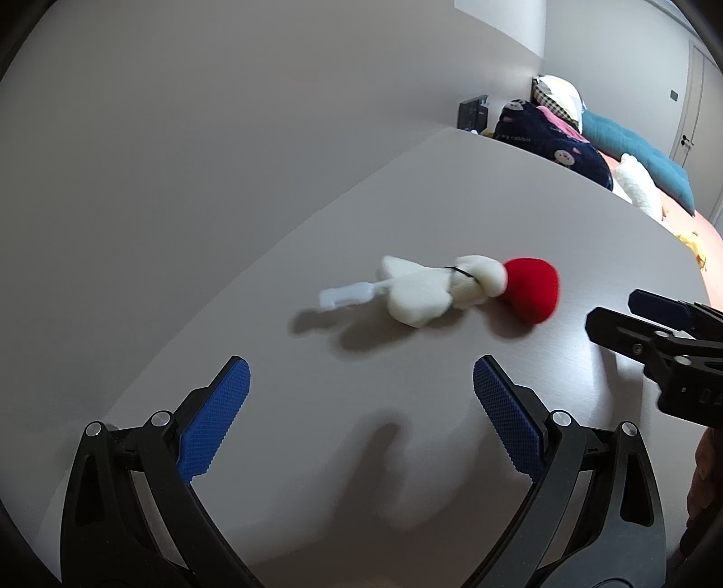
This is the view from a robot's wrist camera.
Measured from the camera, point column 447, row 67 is 29.8 cm away.
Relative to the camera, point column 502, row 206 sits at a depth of 24.4 cm.
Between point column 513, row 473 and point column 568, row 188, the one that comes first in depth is point column 513, row 473.
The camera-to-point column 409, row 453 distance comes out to 11.9 cm.
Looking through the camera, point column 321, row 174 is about 22.8 cm away.
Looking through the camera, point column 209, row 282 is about 18.0 cm away.
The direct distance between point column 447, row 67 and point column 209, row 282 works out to 41.3 cm.
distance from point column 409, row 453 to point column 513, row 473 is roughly 5.8 cm
